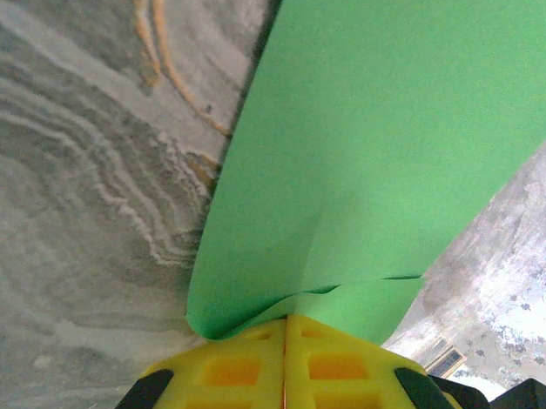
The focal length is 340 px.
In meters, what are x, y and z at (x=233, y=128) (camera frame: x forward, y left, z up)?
(0.047, 0.005, 0.010)

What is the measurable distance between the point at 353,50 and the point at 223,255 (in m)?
0.039

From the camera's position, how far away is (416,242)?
0.369 ft

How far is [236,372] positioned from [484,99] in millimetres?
85

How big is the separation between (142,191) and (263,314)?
1.87 inches

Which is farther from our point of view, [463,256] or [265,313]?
[463,256]

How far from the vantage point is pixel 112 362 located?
6.1 centimetres

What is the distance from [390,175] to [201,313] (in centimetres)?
5.1

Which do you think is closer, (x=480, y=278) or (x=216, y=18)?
(x=216, y=18)

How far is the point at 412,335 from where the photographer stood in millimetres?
207

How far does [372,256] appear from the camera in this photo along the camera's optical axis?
0.324ft

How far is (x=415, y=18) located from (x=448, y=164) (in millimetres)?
50

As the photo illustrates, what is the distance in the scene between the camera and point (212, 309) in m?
0.068

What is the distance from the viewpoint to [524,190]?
0.157 m

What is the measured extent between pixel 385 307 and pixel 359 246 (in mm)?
55

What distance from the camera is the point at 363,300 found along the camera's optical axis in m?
0.115

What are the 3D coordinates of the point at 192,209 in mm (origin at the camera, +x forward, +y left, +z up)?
(51, 12, -1)

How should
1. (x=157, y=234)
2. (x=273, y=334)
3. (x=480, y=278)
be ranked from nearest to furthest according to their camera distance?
1. (x=157, y=234)
2. (x=273, y=334)
3. (x=480, y=278)

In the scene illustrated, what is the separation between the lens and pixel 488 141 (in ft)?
0.322

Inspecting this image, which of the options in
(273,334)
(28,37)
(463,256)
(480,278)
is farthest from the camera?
(480,278)

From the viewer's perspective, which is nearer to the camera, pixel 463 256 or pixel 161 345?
pixel 161 345

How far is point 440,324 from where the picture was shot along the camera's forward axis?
0.797 ft

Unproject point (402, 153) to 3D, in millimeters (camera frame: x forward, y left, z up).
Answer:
(75, -29, 11)
